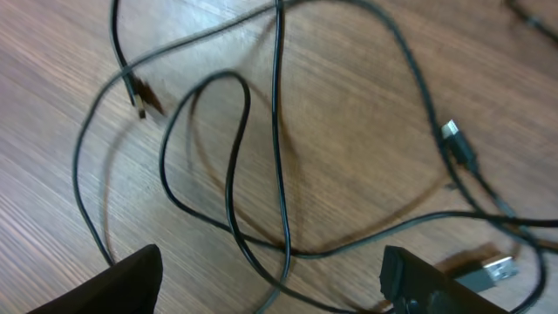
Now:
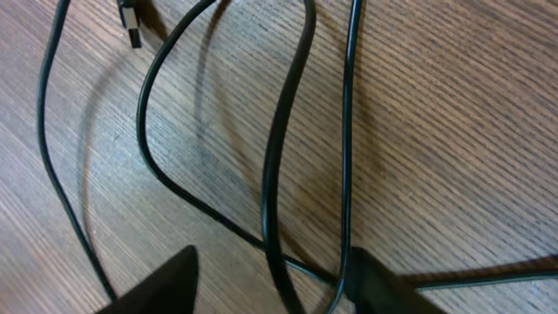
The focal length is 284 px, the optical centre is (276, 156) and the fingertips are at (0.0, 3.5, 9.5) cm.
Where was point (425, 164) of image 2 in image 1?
[325, 175]
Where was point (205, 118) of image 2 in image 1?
[191, 159]
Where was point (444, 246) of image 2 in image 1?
[344, 222]
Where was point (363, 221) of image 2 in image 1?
[296, 214]
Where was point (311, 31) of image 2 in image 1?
[250, 103]
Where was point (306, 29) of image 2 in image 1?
[247, 102]
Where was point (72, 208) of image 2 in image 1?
[97, 233]
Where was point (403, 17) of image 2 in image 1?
[301, 92]
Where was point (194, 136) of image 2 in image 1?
[185, 172]
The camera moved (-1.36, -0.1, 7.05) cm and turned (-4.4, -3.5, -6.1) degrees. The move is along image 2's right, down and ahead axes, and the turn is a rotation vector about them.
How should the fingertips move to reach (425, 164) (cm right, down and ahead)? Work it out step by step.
Match in image 1: (325, 175)
Lens distortion: small
Corrected for the turn = (325, 175) rotated by (4.4, 3.5, 6.1) degrees = (342, 159)
Parallax in x = 342 - 425 = -83 px
Pixels from centre = 342 - 276 = 66 px
Depth = (focal length * move right - pixels from centre * move ahead) / parallax = (284 * (-1.36) - 66 * 7.05) / (-83) = (-386.24 - 465.3) / (-83) = -851.54 / (-83) = 10.3 cm
Right of the camera = (x - centre x) * depth / focal length = (425 - 276) * 10.3 / 284 = 5.4 cm
Down from the camera = (y - centre y) * depth / focal length = (164 - 156) * 10.3 / 284 = 0.3 cm
From the fingertips = (right, down, depth) - fingertips = (5.4, 0.3, 10.3) - (0.0, 3.5, 9.5) = (5.4, -3.2, 0.8) cm
Between the fingers? no
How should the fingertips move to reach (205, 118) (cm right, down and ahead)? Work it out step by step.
Match in image 1: (191, 159)
Lens distortion: small, but there's too little parallax to triangulate reliably
Estimated depth ≈ 13.1 cm
Right of the camera = (x - centre x) * depth / focal length = (205 - 276) * 13.1 / 284 = -3.3 cm
Down from the camera = (y - centre y) * depth / focal length = (118 - 156) * 13.1 / 284 = -1.8 cm
From the fingertips = (right, down, depth) - fingertips = (-3.3, -1.8, 13.1) - (0.0, 3.5, 9.5) = (-3.3, -5.3, 3.6) cm
Between the fingers? no
